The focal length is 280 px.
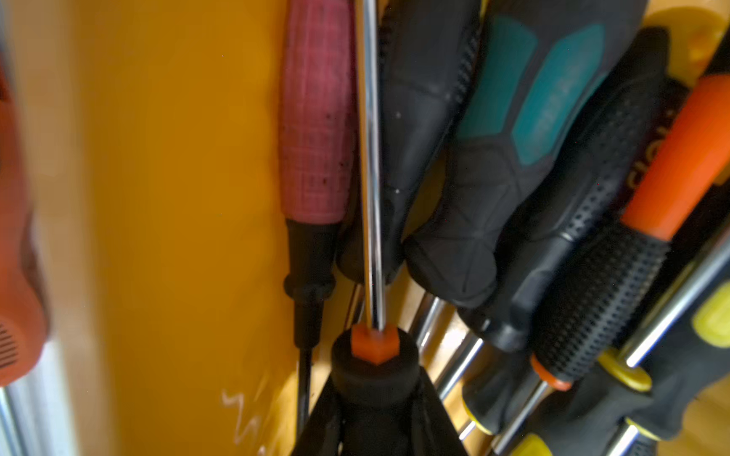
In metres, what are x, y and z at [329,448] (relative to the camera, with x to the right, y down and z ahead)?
(-0.008, 0.046, 0.064)

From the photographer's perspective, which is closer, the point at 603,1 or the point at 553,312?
the point at 603,1

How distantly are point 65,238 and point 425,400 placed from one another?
12.0 cm

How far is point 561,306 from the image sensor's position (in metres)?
0.076

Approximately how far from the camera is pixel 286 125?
7.1 cm

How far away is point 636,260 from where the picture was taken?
6.4 cm

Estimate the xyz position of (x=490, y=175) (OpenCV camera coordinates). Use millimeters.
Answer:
(30, -12, 67)

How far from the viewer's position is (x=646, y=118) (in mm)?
62

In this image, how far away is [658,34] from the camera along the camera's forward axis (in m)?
0.060

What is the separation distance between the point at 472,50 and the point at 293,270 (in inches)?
2.76

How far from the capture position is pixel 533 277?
0.078m

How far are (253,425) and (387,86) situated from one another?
0.124 meters

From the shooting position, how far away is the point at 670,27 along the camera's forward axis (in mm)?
60

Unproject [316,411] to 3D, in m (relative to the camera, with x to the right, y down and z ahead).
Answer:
(-0.012, 0.044, 0.074)

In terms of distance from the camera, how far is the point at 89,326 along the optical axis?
0.337 feet

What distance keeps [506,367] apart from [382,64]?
0.093 metres

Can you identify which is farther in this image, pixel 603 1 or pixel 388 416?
pixel 388 416

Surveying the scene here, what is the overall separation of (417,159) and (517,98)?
2.5 centimetres

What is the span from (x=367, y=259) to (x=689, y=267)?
8.3 centimetres

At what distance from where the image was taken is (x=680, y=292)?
7.1cm
